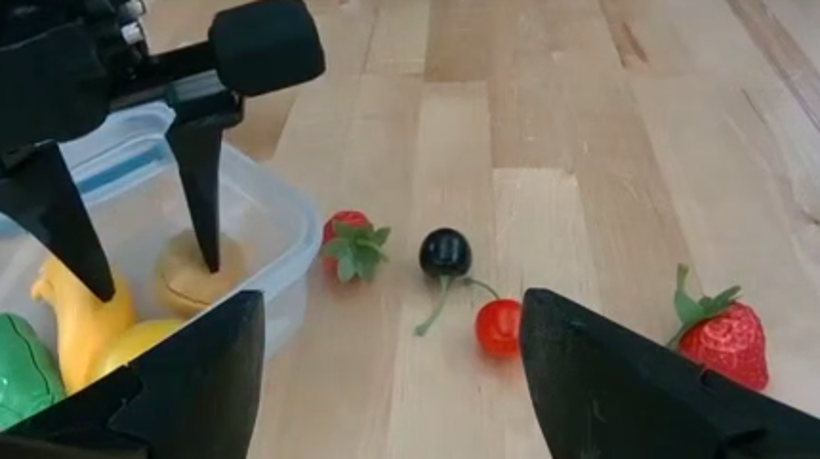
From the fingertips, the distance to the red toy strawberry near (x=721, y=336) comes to 7.5 in.
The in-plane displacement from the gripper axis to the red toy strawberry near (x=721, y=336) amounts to 5.4 in to the right and 2.7 in down.
